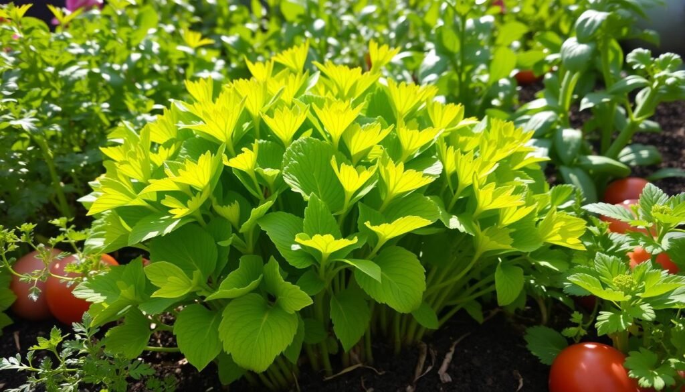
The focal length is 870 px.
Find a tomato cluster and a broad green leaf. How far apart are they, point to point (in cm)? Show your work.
Tomato cluster: at (49, 289), depth ≈ 85.4 cm
Broad green leaf: at (256, 332), depth ≈ 65.4 cm
Offset in the image plane ≈ 22.2 cm
Depth offset = 85.4 - 65.4 = 20.0 cm
Total distance = √(offset in the image plane² + depth offset²) = √(22.2² + 20.0²) = 29.9 cm
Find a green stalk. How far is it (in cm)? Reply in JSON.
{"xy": [54, 177], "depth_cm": 91.2}
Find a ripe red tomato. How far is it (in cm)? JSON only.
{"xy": [63, 291], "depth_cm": 84.6}
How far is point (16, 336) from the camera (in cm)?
86.0
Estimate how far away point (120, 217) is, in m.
0.711
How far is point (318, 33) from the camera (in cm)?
117.2
